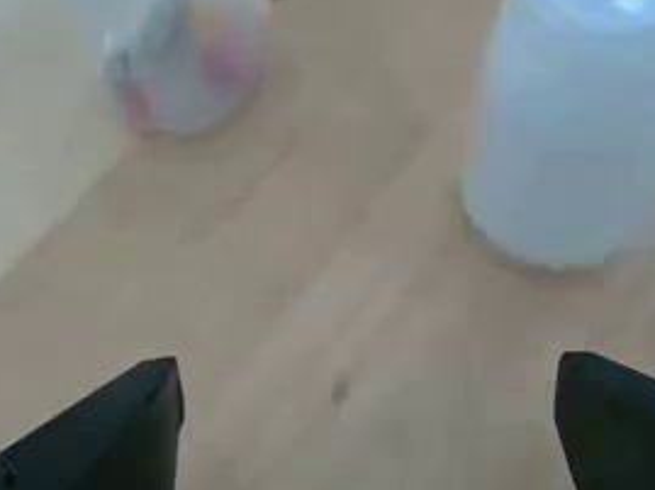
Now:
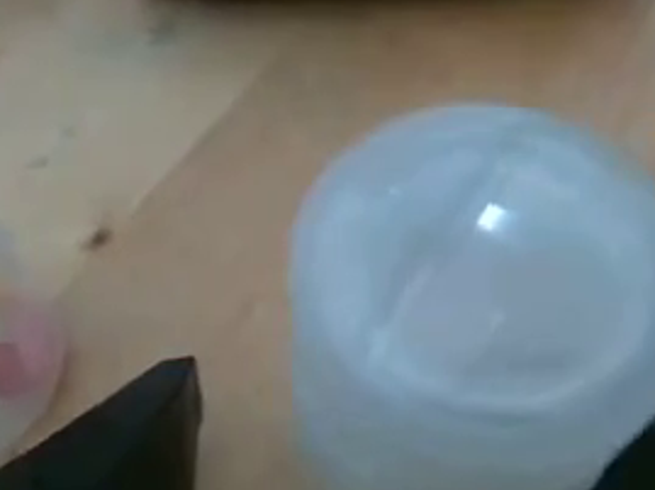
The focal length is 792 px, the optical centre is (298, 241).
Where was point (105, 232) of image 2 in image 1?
out of view
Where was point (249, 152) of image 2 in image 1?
out of view
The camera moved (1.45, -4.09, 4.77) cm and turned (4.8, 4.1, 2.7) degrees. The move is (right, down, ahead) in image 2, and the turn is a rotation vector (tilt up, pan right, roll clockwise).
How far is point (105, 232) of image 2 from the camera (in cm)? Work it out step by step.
Same point in image 1: out of view, so can't triangulate
Depth by eye ≈ 13.8 cm
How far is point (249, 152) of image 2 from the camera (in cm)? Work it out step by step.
Same point in image 1: out of view, so can't triangulate
Depth by eye ≈ 14.7 cm
